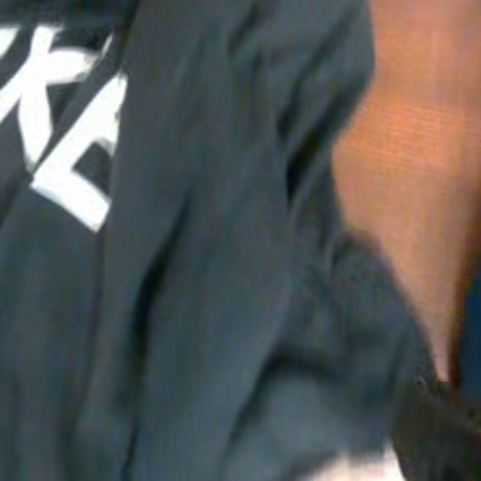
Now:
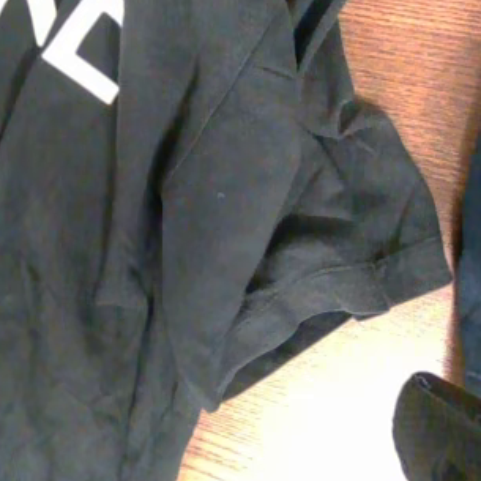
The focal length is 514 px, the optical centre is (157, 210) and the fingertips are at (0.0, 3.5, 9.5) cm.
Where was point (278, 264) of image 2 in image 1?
[268, 400]
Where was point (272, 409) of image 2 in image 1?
out of view
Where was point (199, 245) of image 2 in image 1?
[187, 376]
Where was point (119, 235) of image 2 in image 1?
[104, 358]
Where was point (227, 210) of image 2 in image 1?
[217, 341]
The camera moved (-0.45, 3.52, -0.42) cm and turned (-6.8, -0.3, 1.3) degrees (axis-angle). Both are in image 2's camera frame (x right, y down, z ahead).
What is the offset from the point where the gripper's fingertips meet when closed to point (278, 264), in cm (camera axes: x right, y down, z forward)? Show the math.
Same point in image 1: (268, 400)
Lens distortion: small
Corrected for the turn = (268, 400) rotated by (6.8, 0.3, -1.3) degrees = (270, 331)
Parallax in y = 331 − 264 = 67 px
Pixels from centre = 331 − 210 = 121 px
Depth = (focal length × move down − pixels from centre × move ahead) / parallax = (514 × 3.52 − 121 × (-0.42)) / 67 = (1809.28 − (-50.82)) / 67 = 1860.1 / 67 = 27.8 cm
Right of the camera = (x − centre x) × depth / focal length = (278 − 157) × 27.8 / 514 = 6.5 cm
Down from the camera = (y − centre y) × depth / focal length = (264 − 210) × 27.8 / 514 = 2.9 cm
Offset = (right, down, depth) − fingertips = (6.5, 2.9, 27.8) − (0.0, 3.5, 9.5) = (6.5, -0.6, 18.3) cm
Is that point where the fingertips would close? no
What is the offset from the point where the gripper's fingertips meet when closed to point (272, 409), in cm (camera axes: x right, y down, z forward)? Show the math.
Same point in image 1: out of view, so can't triangulate
Estimated depth ≈ 29.2 cm
Right of the camera = (x − centre x) × depth / focal length = (272 − 157) × 29.2 / 514 = 6.5 cm
Down from the camera = (y − centre y) × depth / focal length = (409 − 210) × 29.2 / 514 = 11.3 cm
Offset = (right, down, depth) − fingertips = (6.5, 11.3, 29.2) − (0.0, 3.5, 9.5) = (6.5, 7.8, 19.7) cm
Is that point where the fingertips would close? no
